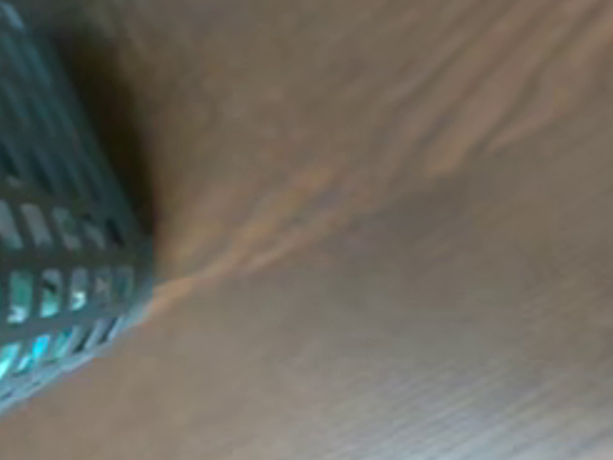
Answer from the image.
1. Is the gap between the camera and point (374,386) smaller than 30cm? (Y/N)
N
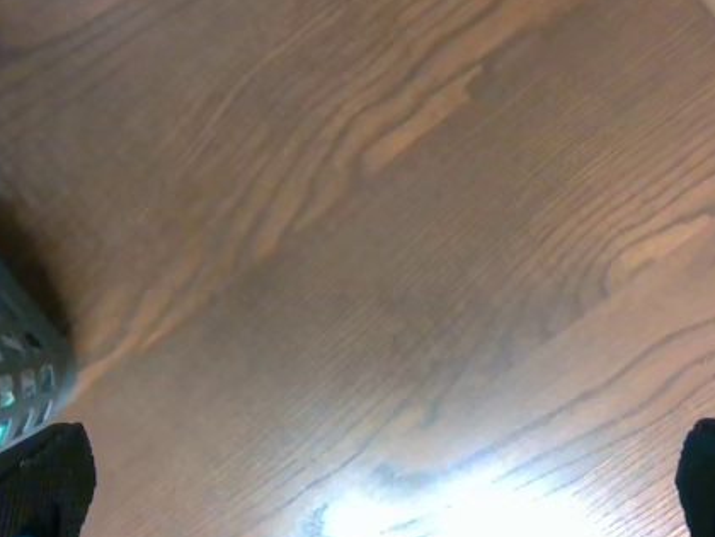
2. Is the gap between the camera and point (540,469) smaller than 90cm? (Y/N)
Y
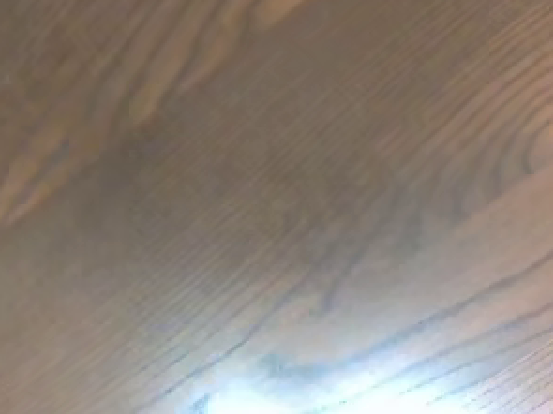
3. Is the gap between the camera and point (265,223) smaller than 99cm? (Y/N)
Y
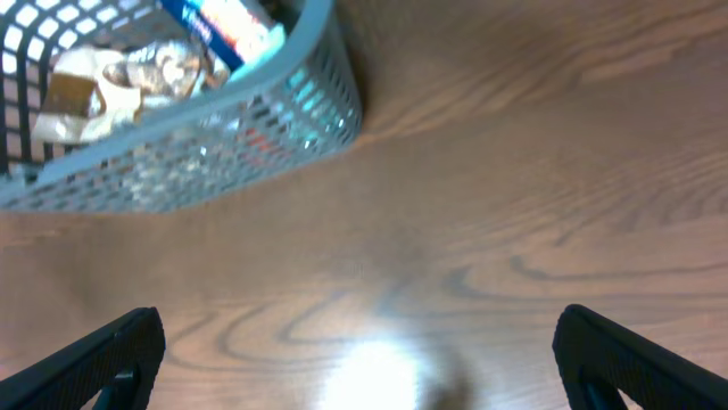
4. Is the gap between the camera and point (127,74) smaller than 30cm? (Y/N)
N
